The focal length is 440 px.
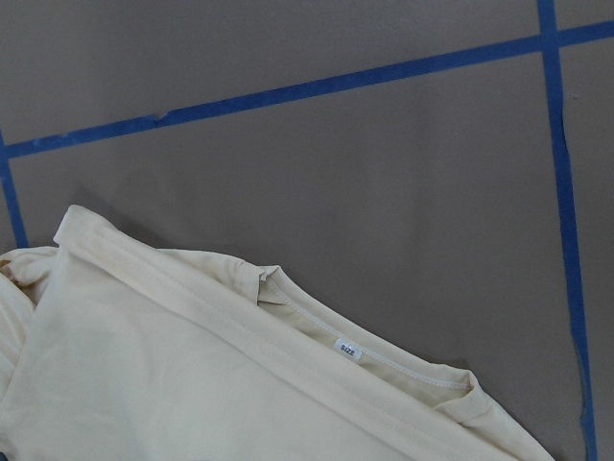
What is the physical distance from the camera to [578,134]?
284 millimetres

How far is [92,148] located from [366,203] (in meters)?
0.201

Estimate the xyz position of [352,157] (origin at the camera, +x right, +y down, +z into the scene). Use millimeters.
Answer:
(30, -48, 301)

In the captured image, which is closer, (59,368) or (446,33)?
(446,33)

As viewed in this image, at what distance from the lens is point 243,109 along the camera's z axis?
303mm

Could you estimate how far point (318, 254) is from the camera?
0.313 m

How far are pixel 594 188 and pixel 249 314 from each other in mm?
244

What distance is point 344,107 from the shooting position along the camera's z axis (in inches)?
11.66

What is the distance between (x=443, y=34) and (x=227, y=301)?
22.9 cm

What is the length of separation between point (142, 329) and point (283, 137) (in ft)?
0.579

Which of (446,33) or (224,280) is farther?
(224,280)

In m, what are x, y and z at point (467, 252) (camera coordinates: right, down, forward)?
(0.108, 0.016, 0.302)

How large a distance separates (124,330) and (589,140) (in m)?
0.349

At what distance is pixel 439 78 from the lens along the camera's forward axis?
0.289 metres

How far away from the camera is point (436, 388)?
0.316 metres

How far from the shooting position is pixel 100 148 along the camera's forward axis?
1.048 feet

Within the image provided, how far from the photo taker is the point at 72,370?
0.345 meters

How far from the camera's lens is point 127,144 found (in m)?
0.317

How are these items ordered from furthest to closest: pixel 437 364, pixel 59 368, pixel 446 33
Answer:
pixel 59 368, pixel 437 364, pixel 446 33

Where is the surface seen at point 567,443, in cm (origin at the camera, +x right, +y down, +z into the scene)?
(18.3, 15.1, 31.2)

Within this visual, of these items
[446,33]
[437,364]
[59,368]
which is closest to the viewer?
[446,33]

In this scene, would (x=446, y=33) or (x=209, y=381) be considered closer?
(x=446, y=33)

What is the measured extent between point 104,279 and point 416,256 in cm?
22.8
